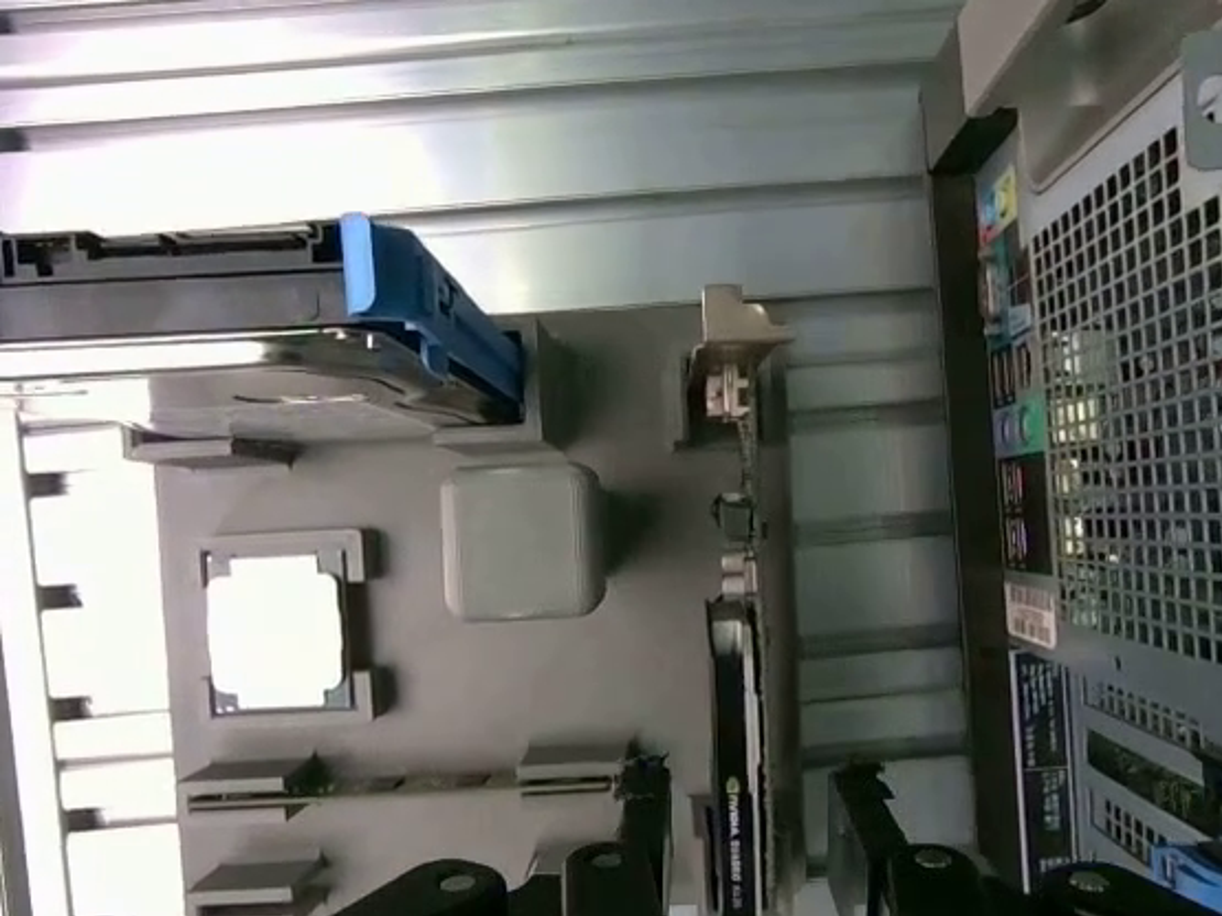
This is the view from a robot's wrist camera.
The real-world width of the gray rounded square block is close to 0.03 m.
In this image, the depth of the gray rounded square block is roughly 0.16 m.
